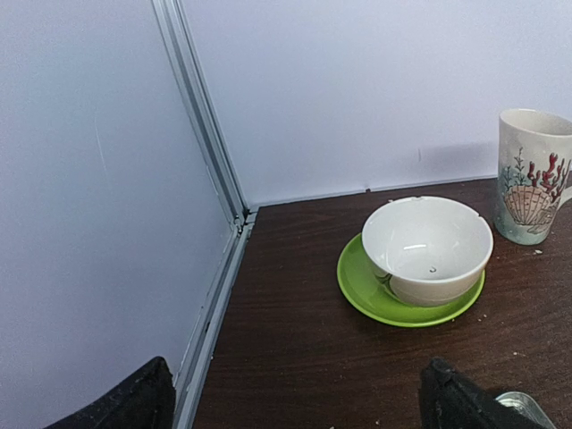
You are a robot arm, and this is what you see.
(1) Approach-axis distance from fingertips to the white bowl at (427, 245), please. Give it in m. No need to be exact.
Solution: 0.19 meters
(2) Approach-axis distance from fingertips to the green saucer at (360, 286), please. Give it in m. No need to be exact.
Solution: 0.17 meters
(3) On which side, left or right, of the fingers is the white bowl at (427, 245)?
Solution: right
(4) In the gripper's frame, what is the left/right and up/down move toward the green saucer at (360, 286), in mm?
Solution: right by 64 millimeters, then down by 89 millimeters
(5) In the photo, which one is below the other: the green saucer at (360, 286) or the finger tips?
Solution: the finger tips
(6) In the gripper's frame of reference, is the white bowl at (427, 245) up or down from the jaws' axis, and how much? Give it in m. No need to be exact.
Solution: down by 0.05 meters
